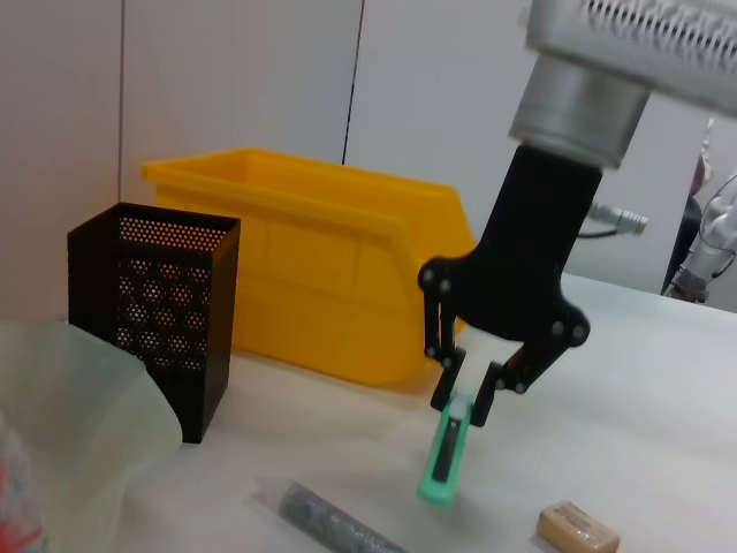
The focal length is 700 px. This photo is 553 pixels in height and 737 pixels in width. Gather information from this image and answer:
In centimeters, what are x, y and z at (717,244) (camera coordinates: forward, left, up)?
(183.1, -92.3, 8.9)

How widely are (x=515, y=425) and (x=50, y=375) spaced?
0.901ft

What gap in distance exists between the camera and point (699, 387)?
546 mm

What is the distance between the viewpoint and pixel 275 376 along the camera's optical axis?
467 millimetres

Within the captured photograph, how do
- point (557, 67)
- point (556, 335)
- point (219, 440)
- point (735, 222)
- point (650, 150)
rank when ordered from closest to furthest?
point (557, 67), point (556, 335), point (219, 440), point (650, 150), point (735, 222)

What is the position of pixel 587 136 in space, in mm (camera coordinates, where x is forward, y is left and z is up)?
(284, -91, 57)

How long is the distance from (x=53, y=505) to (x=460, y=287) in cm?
20.4

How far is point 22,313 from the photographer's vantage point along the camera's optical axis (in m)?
0.47

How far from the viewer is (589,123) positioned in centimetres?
28.2

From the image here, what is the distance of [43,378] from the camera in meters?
0.35

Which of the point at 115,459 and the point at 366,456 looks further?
the point at 366,456

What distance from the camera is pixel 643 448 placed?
0.45 metres

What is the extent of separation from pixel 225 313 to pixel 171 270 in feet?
0.18

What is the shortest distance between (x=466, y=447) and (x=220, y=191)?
221mm

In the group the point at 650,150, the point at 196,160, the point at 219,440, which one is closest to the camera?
the point at 219,440

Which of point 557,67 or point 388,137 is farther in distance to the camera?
point 388,137

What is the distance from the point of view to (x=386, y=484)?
1.213 ft

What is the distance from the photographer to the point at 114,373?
33.8 centimetres

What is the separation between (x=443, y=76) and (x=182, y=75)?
36.5cm

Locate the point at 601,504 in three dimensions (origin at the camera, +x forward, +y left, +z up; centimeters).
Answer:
(38.1, -12.9, -12.1)

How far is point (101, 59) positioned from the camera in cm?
47.9

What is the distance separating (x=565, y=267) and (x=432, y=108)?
25.0 centimetres

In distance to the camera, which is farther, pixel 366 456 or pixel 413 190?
pixel 413 190
